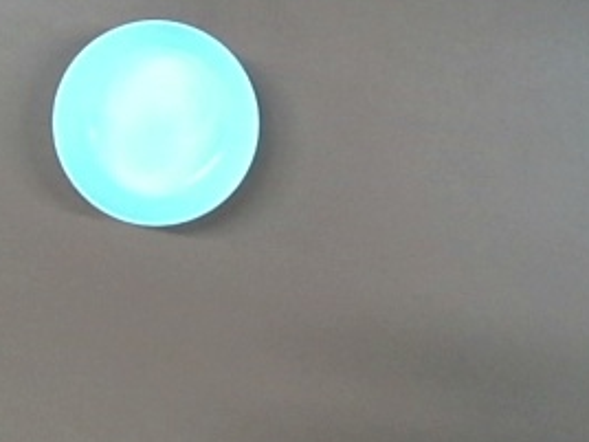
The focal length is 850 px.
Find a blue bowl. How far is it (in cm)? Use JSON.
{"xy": [154, 104], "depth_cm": 52.9}
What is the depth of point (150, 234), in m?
0.545
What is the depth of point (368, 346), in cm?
55.2
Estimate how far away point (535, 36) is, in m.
0.533
